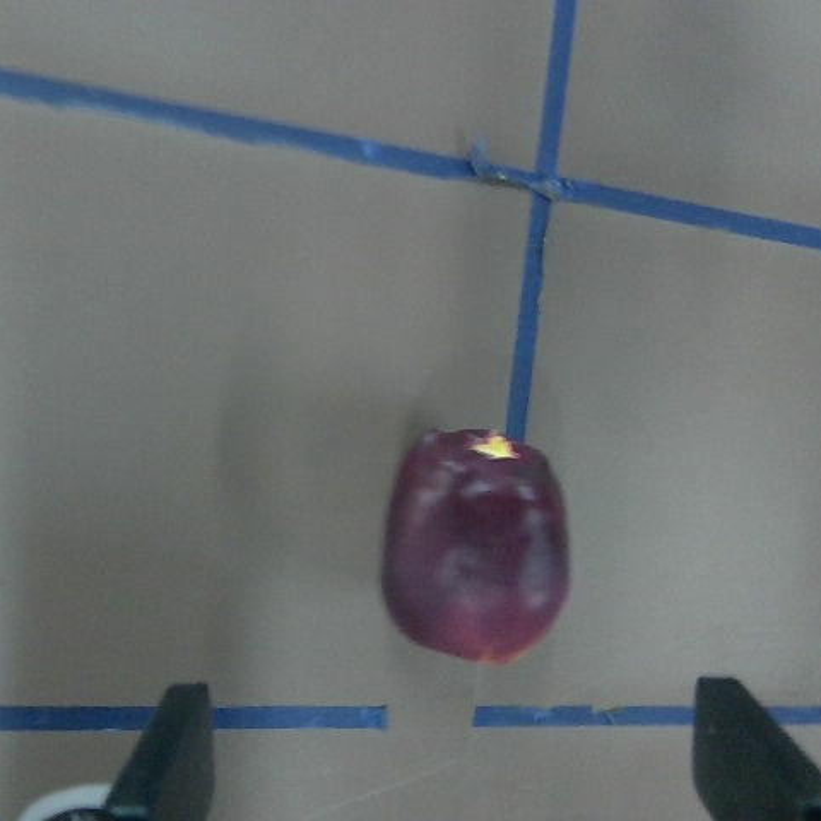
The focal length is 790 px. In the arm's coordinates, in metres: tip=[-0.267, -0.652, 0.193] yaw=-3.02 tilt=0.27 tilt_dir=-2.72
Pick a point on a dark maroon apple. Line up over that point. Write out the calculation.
Dark maroon apple: at (474, 565)
Going straight down, the gripper lands at: (312, 537)
Gap right in the image: about 0.053 m
Gap up in the image: about -0.004 m
Image right, in the arm's axes = (cos(yaw), sin(yaw)) = (cos(-3.02), sin(-3.02)) = (-0.993, -0.121)
Image up, in the arm's axes = (-sin(yaw), cos(yaw)) = (0.121, -0.993)
Move = gap right * image right + gap up * image up = 0.053 * (-0.993, -0.121) + (-0.004) * (0.121, -0.993) = (-0.053, -0.002) m
Goal = tip + move = (-0.267, -0.652) + (-0.053, -0.002) = (-0.320, -0.654) m
Length of the move = sqrt((-0.053)^2 + (-0.002)^2) = 0.053 m
Lined up before the move (within 0.02 m)? 0.053 >= 0.02, so no
